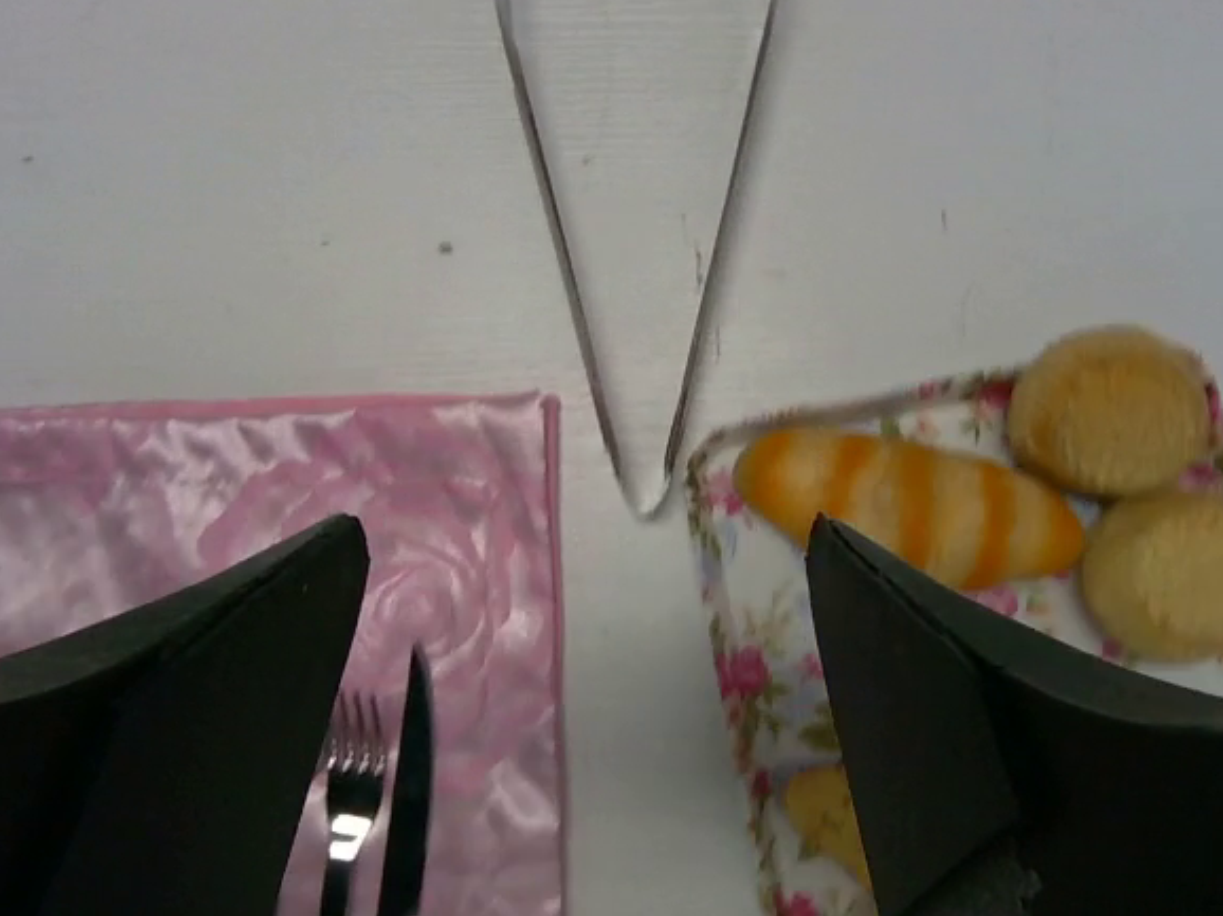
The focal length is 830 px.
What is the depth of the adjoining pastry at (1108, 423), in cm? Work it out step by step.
True size: about 6.4 cm
Edges: (1108, 326), (1108, 496)
Size in pixels = 496 - 326 = 170 px
Distance = focal length * true size / size in pixels = 830 * 6.4 / 170 = 31.2 cm
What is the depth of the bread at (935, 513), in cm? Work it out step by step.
True size: about 13.2 cm
Edges: (736, 462), (1080, 551)
Size in pixels = sqrt((1080 - 736)^2 + (551 - 462)^2) = 355 px
Distance = focal length * true size / size in pixels = 830 * 13.2 / 355 = 30.9 cm
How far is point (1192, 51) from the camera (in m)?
0.351
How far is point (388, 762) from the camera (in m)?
0.344
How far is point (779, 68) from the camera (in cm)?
36.5
